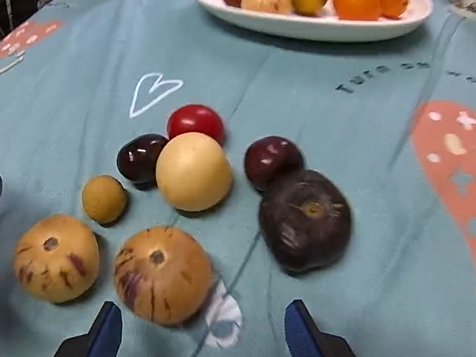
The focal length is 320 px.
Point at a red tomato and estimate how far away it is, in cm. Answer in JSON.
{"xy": [190, 118], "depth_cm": 17.3}
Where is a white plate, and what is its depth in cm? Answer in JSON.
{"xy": [322, 27], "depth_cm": 19.6}
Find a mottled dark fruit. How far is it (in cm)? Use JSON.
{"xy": [304, 215], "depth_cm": 13.5}
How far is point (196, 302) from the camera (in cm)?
12.7
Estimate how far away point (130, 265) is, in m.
0.124
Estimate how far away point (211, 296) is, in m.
0.145
